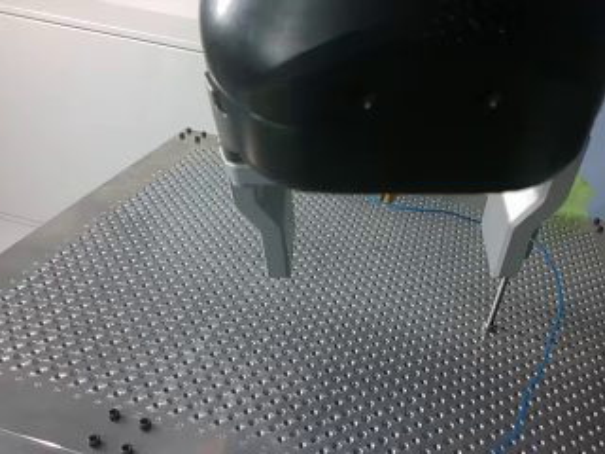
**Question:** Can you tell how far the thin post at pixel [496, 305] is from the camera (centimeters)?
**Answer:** 67.4

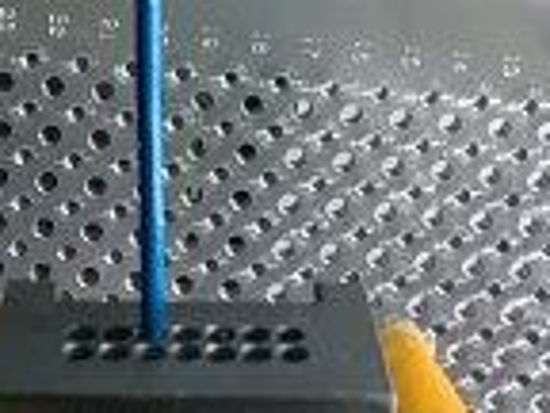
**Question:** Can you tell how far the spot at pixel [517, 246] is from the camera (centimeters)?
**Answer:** 48.9

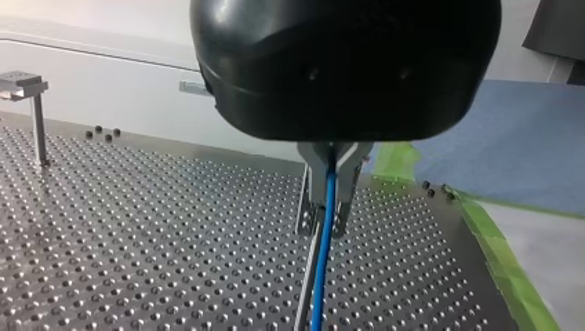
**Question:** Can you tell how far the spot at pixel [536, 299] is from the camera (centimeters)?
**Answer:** 42.8

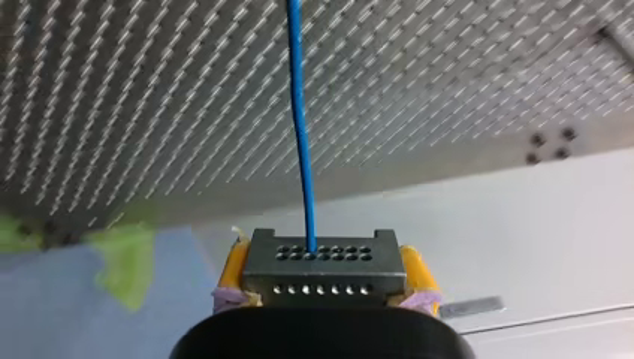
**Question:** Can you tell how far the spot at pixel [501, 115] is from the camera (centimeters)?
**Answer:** 40.4

